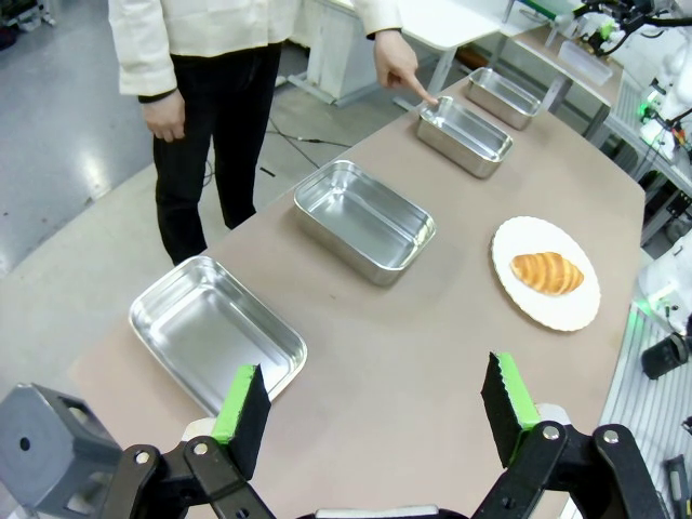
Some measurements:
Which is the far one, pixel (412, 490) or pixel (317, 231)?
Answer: pixel (317, 231)
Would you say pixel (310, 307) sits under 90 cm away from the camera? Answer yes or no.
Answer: yes
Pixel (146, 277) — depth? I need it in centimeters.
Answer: 143.0 cm
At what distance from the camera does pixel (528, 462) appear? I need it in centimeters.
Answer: 8.0 cm
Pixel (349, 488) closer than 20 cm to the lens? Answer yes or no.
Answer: no
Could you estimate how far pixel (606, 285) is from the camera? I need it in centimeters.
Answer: 62.9 cm
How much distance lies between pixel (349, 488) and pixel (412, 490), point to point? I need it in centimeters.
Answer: 7.3 cm
